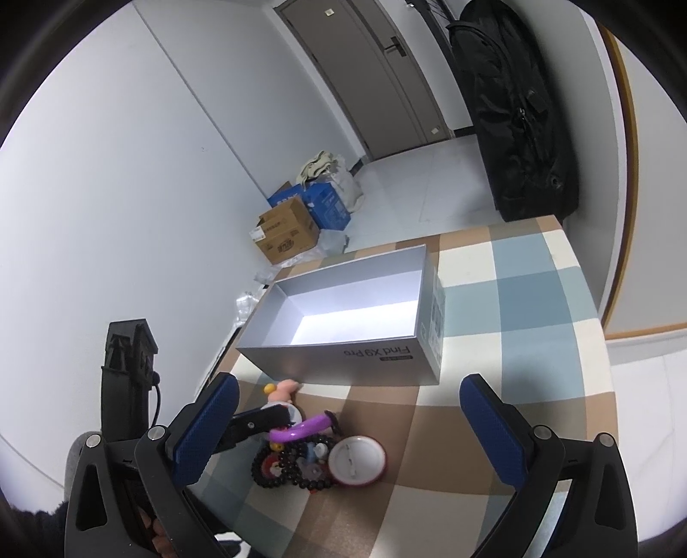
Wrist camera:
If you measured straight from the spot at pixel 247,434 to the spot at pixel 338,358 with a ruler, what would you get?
approx. 8.9 centimetres
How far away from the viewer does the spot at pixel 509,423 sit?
approx. 6.7 centimetres
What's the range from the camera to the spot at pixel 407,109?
approx. 187.3 centimetres
